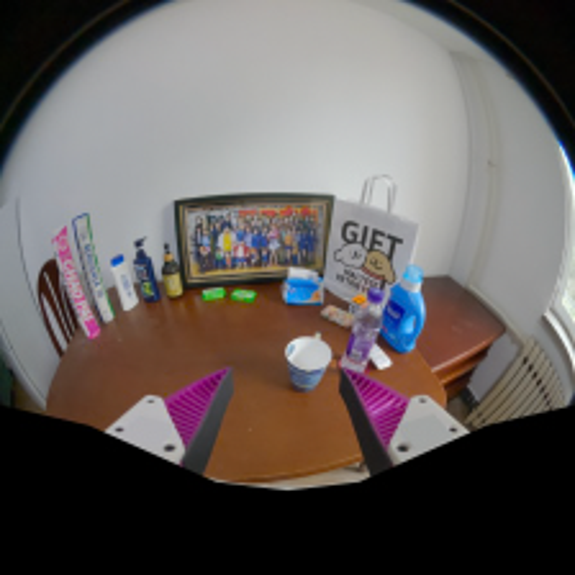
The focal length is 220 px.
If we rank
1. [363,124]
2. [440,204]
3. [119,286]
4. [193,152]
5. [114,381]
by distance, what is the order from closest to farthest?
[114,381], [119,286], [193,152], [363,124], [440,204]

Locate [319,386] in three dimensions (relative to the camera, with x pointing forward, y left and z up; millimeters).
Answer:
(487, -72, -234)

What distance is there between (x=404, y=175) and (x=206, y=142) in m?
0.869

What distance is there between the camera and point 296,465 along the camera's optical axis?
0.315 meters

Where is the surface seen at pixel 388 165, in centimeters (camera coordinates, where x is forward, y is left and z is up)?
(82.5, -44.8, 54.1)

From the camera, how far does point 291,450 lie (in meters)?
0.346

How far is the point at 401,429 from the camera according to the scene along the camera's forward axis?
2.71 inches

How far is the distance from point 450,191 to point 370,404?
1370 millimetres

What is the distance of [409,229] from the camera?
1.821ft

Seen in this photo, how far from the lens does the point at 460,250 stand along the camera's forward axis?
1.121m

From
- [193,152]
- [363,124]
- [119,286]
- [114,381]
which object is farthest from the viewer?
[363,124]

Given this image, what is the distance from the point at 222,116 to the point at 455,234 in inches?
56.09

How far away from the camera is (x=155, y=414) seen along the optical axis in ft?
0.245

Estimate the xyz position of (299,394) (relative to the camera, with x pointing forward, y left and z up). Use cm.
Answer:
(46.7, -2.3, -24.4)

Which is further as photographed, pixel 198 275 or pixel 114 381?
pixel 198 275

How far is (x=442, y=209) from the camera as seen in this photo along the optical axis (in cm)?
99.3

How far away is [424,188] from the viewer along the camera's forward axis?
35.88 inches

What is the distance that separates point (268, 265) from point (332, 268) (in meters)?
0.248

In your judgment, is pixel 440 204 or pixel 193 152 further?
pixel 440 204

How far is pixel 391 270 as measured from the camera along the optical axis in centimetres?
64.4

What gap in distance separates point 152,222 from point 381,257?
2.775ft

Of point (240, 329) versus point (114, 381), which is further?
point (240, 329)

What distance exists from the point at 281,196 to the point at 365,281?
0.424 meters
